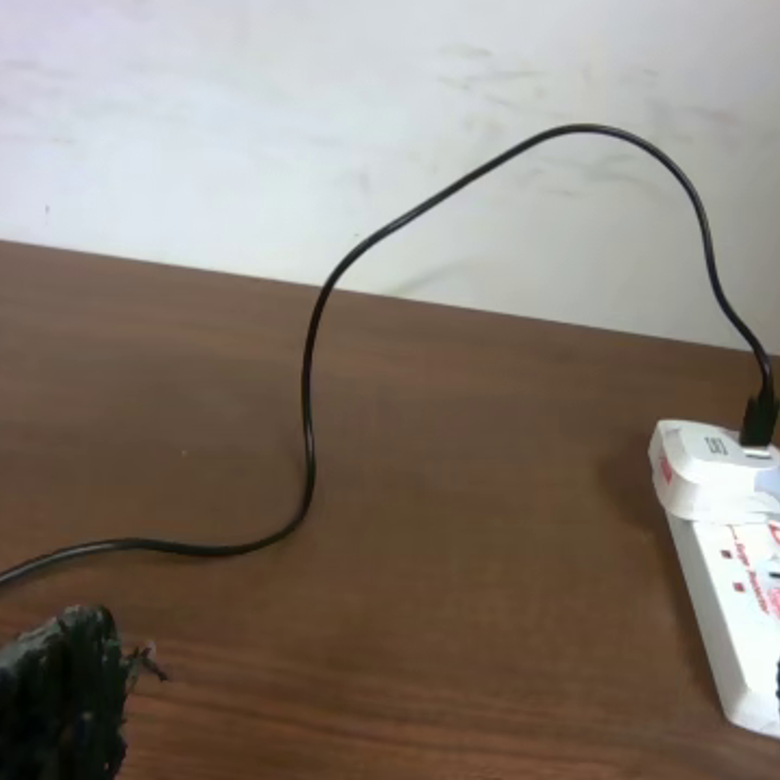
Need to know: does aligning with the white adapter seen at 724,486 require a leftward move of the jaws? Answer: no
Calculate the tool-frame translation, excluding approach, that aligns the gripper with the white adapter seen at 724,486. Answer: 132mm to the right, 123mm down
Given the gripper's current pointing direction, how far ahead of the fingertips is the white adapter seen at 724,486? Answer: 234mm
